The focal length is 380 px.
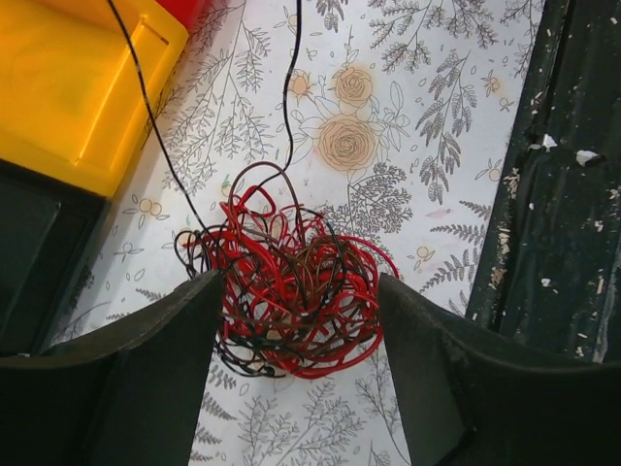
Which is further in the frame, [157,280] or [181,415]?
[157,280]

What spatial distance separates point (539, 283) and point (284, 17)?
0.846ft

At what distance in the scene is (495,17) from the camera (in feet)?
0.876

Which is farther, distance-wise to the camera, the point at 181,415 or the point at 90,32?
the point at 90,32

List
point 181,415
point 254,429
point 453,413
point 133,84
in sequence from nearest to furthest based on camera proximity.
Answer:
point 453,413, point 181,415, point 133,84, point 254,429

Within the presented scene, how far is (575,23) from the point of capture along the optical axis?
0.878ft

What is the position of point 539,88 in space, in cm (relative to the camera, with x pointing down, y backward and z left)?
(-10.4, -26.5, -16.7)

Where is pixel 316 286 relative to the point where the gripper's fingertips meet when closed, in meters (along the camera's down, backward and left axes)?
(0.013, -0.085, -0.010)

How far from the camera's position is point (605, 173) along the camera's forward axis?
0.259m

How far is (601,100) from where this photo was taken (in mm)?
262

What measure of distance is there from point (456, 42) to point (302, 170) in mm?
143

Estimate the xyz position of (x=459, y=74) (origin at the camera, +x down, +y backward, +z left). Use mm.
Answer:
(-114, -265, -110)

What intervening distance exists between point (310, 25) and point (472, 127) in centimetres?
13.5

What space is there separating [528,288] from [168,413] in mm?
249

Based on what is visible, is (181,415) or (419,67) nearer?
(181,415)

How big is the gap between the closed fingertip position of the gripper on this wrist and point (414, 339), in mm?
58

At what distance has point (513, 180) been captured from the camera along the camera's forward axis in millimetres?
272

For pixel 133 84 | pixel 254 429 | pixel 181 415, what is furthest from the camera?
pixel 254 429

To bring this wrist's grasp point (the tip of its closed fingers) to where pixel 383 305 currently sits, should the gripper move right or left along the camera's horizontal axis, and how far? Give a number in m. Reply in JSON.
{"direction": "right", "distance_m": 0.031}

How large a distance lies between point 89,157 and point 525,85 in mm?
291

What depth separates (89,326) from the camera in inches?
10.23

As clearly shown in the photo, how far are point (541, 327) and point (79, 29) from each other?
38.6cm

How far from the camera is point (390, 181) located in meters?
0.261

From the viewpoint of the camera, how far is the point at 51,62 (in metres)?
0.271

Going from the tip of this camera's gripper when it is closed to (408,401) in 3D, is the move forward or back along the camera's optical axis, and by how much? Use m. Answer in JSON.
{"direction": "back", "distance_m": 0.042}

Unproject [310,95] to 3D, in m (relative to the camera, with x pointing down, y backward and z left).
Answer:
(-0.099, -0.267, -0.005)

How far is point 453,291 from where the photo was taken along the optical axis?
0.254m
